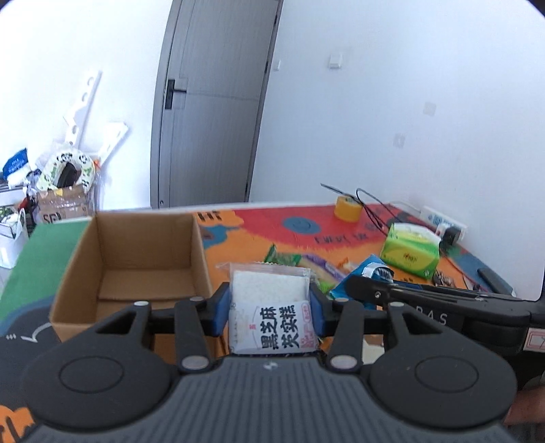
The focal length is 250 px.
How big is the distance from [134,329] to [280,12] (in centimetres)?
234.0

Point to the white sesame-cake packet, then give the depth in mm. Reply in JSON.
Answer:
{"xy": [270, 306], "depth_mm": 129}

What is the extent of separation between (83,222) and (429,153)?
1.109m

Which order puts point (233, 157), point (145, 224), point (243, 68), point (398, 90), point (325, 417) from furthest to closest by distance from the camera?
point (233, 157) > point (243, 68) > point (398, 90) > point (145, 224) > point (325, 417)

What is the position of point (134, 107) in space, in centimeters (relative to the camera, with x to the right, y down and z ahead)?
(-97.0, -86.4, 147.7)

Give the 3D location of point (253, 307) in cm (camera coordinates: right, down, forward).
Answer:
(-0.8, 4.1, 12.8)

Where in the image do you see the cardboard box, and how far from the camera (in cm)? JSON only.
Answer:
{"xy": [136, 259], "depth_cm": 34.5}

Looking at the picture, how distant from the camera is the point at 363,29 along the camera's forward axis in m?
0.923

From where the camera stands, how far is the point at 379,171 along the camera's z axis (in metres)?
1.025

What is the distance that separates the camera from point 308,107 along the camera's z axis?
141.8 cm

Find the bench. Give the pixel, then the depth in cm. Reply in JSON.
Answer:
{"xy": [259, 231], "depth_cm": 55.1}

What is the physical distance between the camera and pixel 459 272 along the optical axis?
1.748 feet

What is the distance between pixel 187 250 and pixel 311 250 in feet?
0.845

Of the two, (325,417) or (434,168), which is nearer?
(325,417)

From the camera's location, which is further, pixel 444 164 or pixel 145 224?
pixel 444 164

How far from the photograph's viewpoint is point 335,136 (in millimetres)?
1250

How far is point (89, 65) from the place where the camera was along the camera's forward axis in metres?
1.144

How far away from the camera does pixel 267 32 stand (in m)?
1.609

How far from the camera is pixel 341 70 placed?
44.44 inches

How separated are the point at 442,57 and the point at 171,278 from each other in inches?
44.20
